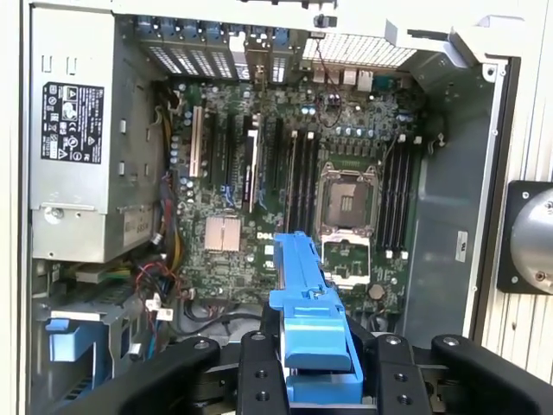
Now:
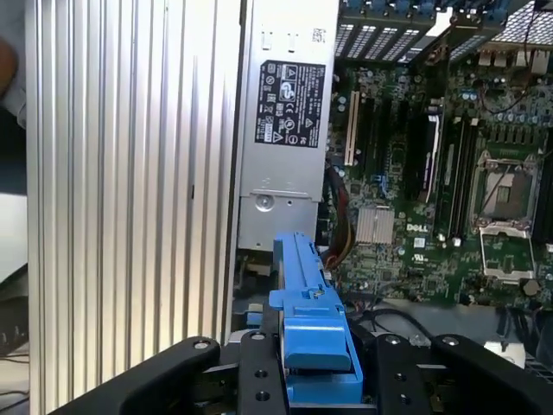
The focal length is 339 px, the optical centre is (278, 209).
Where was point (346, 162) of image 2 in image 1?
[192, 174]
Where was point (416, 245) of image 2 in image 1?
[266, 252]
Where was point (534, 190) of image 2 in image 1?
[376, 200]
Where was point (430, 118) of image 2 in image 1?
[250, 132]
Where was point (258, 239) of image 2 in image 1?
[51, 249]
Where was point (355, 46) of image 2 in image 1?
[184, 64]
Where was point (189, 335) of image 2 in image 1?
hidden
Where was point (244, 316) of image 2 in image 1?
[47, 322]
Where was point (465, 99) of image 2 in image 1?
[305, 114]
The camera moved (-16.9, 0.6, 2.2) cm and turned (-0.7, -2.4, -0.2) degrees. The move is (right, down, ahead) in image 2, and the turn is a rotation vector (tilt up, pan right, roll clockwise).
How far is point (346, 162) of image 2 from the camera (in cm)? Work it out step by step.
In image 1: (192, 174)
Lens distortion: small
With the camera's turn undone = (192, 174) rotated by (0.7, 2.4, 0.2) degrees = (207, 170)
Shift in x = 207 - 346 = -139 px
Pixels from centre = 207 - 278 = -71 px
Depth = (focal length * move right - pixels from centre * move ahead) / shift = (339 * (-16.9) - (-71) * 2.2) / (-139) = (-5729.1 - (-156.2)) / (-139) = -5572.9 / (-139) = 40.1 cm
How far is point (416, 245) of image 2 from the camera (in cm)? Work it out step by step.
In image 1: (266, 252)
Lens distortion: small
With the camera's turn undone = (266, 252) rotated by (0.7, 2.4, 0.2) degrees = (280, 248)
Shift in x = 280 - 416 = -136 px
Pixels from centre = 280 - 278 = 2 px
Depth = (focal length * move right - pixels from centre * move ahead) / shift = (339 * (-16.9) - 2 * 2.2) / (-136) = (-5729.1 - 4.4) / (-136) = -5733.5 / (-136) = 42.2 cm
